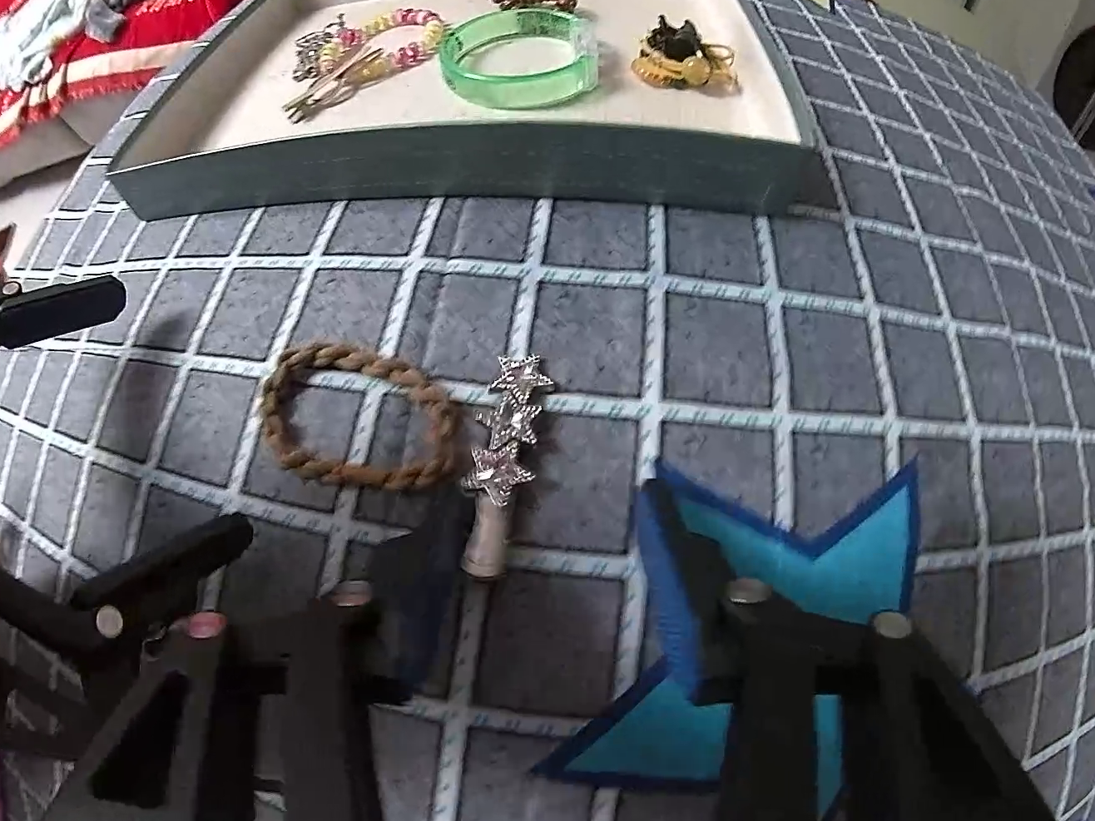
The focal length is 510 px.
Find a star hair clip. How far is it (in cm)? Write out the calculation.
Pixel: (497, 469)
Endpoints: (473, 460), (532, 472)
Size in the image = sqrt((532 - 473)^2 + (472 - 460)^2) = 60 px
Actual size ≈ 1.6 cm
Depth = focal length * actual size / size in the image = 510 * 1.6 / 60 = 13.6 cm
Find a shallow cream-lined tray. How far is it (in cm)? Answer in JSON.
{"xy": [206, 139], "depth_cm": 20.5}
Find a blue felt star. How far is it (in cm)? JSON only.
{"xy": [849, 575], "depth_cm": 11.6}
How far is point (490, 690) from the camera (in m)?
0.108
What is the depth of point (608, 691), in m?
0.107
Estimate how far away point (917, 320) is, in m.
0.151
